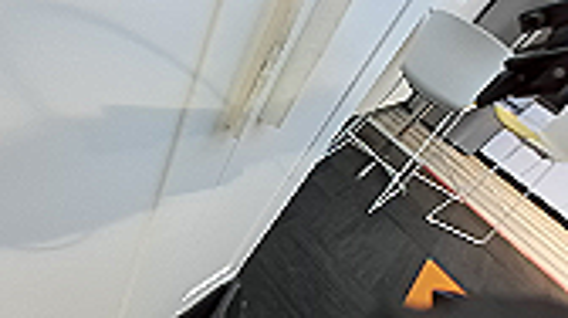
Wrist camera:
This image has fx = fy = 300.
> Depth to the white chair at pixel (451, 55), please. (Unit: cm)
About 149 centimeters.
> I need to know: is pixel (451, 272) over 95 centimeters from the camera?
Yep.
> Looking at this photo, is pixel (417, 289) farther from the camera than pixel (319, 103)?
Yep.
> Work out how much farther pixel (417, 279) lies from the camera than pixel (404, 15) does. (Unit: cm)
About 116 centimeters.
